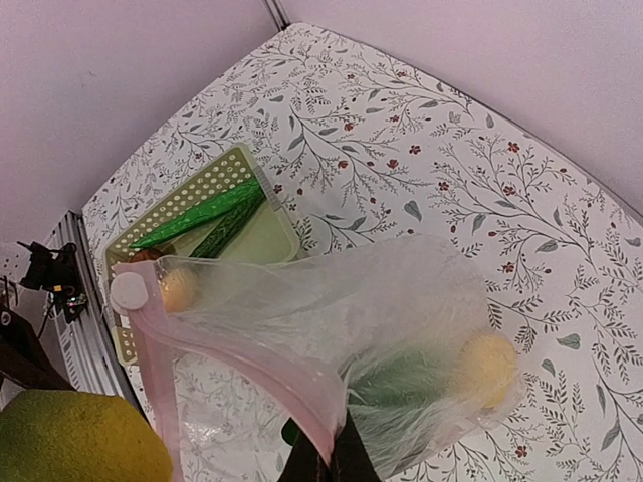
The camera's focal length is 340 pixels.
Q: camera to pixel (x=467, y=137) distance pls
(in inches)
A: 17.8
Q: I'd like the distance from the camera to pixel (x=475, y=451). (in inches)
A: 11.6
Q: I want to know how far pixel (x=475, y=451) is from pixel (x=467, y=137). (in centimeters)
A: 41.0
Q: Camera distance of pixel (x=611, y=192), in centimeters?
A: 35.8
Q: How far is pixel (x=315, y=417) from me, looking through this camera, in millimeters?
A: 80
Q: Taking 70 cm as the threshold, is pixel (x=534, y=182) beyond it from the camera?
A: no
